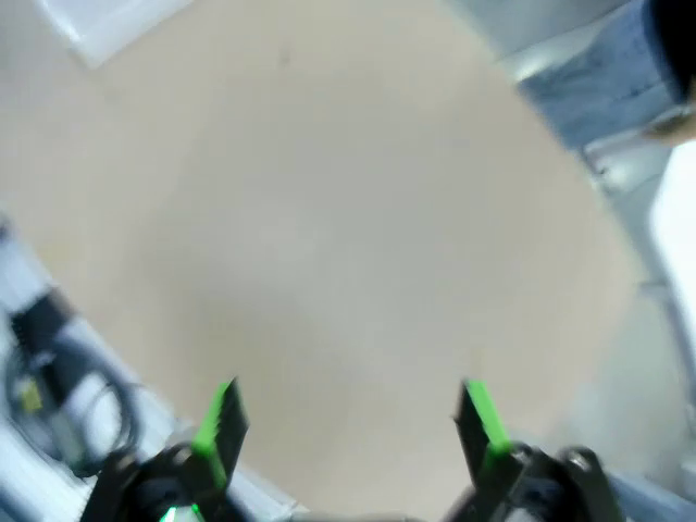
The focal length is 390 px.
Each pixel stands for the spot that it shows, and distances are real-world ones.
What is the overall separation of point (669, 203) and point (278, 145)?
2.521ft

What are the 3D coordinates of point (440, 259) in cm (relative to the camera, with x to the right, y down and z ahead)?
(10.2, -1.7, 43.4)

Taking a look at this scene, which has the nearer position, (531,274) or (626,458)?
(531,274)

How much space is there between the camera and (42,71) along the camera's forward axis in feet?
1.024

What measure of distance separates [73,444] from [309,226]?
1.427 feet

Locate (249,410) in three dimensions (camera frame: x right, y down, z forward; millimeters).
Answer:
(-101, 137, 377)

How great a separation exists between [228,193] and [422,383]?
0.948ft

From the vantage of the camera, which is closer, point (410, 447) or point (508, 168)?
point (410, 447)

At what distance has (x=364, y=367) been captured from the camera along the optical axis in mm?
409

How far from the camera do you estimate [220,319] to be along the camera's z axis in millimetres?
370

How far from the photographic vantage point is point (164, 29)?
13.92 inches

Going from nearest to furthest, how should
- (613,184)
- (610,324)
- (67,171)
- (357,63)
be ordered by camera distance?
(67,171), (357,63), (610,324), (613,184)

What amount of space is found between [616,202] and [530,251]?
151.4cm

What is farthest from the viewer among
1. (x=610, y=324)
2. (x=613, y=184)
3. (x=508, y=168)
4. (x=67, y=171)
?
(x=613, y=184)

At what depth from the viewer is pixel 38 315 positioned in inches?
16.64

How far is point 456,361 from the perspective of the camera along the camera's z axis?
1.436 ft

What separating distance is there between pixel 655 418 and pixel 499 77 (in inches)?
86.92

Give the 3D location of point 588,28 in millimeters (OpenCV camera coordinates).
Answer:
(1287, -1321, 1550)

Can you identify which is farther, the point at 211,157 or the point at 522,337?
the point at 522,337

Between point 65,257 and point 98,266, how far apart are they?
40 millimetres

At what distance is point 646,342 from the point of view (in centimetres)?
160.3

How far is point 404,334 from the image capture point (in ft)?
1.380

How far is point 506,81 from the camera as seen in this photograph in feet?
1.544
